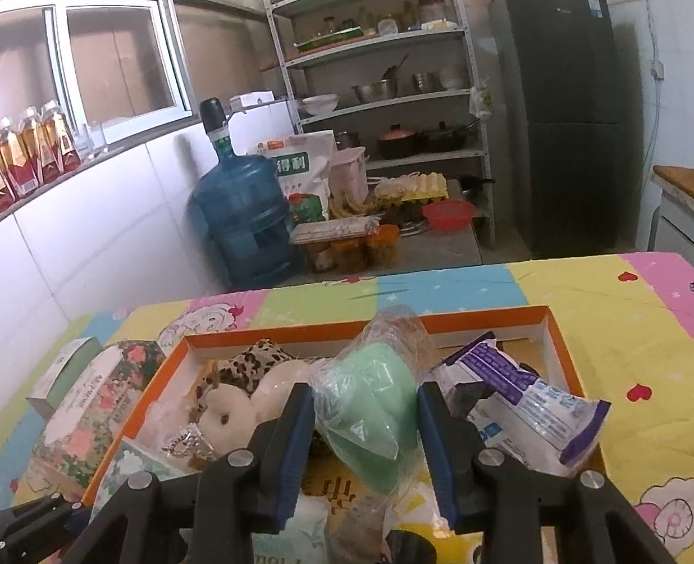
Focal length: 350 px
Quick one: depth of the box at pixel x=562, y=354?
16.9 centimeters.
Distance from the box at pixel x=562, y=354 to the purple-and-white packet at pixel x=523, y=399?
5.4 centimeters.
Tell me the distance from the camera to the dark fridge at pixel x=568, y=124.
127.5 centimeters.
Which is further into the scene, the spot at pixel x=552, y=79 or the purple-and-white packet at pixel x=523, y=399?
The spot at pixel x=552, y=79.
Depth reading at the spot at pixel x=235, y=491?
6.3 centimeters.
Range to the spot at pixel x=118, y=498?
5.5 centimeters.
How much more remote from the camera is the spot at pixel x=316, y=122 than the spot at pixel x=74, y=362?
160.8 centimeters.
